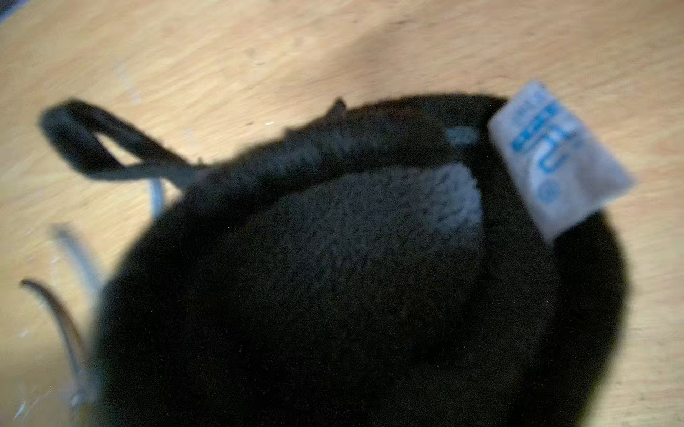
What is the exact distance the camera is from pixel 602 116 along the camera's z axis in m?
0.165

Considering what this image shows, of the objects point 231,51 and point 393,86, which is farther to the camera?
point 231,51

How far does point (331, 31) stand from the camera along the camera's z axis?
0.678 feet

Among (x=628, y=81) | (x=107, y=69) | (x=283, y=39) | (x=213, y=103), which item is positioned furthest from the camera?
(x=107, y=69)

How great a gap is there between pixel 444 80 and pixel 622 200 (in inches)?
5.74

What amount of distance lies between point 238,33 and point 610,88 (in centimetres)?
30.1

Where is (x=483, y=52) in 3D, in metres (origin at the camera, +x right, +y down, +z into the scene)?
(0.105, -0.112, 0.180)

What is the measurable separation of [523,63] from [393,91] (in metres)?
0.094

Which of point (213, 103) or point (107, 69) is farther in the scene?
point (107, 69)

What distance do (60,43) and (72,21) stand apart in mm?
31

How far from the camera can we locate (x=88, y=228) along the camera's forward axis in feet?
0.930

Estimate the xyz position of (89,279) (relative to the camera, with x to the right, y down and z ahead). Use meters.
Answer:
(-0.307, 0.076, 0.287)

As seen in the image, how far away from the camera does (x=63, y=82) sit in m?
0.285

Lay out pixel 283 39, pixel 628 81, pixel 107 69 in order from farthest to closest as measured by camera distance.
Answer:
pixel 107 69 > pixel 283 39 > pixel 628 81

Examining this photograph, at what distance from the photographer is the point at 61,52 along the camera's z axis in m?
0.285

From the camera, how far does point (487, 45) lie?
18.0 centimetres

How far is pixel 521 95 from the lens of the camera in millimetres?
66

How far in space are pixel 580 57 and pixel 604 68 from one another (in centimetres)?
1.6

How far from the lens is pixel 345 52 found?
0.205 m

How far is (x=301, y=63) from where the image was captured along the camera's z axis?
214mm

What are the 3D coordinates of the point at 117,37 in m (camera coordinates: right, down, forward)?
(-0.251, -0.179, 0.264)

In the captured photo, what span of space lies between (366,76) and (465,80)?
0.077 m

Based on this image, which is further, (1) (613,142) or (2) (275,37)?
(2) (275,37)
